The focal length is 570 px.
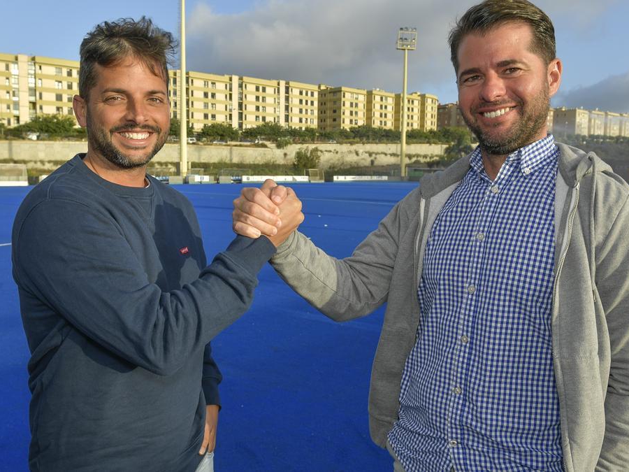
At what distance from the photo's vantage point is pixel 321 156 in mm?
72017

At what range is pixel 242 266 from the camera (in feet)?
5.15

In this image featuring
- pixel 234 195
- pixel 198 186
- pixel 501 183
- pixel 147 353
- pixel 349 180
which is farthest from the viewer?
pixel 349 180

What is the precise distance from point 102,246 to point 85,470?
2.17ft

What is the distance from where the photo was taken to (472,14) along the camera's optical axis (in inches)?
75.9

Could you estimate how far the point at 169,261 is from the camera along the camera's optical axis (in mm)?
1870

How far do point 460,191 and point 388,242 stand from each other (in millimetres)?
335

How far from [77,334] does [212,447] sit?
2.58ft

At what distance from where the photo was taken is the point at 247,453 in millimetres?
3359

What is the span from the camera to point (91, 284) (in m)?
1.44

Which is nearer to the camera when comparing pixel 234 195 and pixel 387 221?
pixel 387 221

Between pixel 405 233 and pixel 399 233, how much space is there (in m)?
0.07

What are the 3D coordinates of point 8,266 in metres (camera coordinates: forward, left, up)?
(8.73, 4.80, -0.47)

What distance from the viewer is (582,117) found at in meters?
58.1

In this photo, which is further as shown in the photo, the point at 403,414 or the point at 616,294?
the point at 403,414

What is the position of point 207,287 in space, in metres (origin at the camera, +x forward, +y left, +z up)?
(1.49, 0.29, -0.14)

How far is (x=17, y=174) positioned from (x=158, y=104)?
1420 inches

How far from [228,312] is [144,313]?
22cm

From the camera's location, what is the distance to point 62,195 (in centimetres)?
155

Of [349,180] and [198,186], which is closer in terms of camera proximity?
[198,186]

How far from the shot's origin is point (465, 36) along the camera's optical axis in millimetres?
1967

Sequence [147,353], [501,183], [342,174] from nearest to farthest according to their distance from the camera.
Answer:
[147,353]
[501,183]
[342,174]

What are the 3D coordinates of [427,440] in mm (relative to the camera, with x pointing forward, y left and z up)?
(1860, -366, -666)
